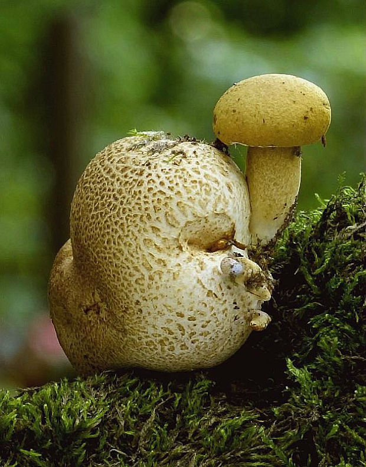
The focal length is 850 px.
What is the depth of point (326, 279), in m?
0.26
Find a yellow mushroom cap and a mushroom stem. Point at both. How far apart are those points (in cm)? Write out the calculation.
Yellow mushroom cap: at (272, 111), depth ~ 24.5 cm
Mushroom stem: at (271, 188), depth ~ 26.4 cm
Difference in the image plane ~ 2.1 cm
Depth difference = 26.4 - 24.5 = 1.9 cm
Distance = sqrt(difference in the image plane**2 + depth difference**2) = sqrt(2.1**2 + 1.9**2) = 2.8 cm
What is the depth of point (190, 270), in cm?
24.4
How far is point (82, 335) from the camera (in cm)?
26.4
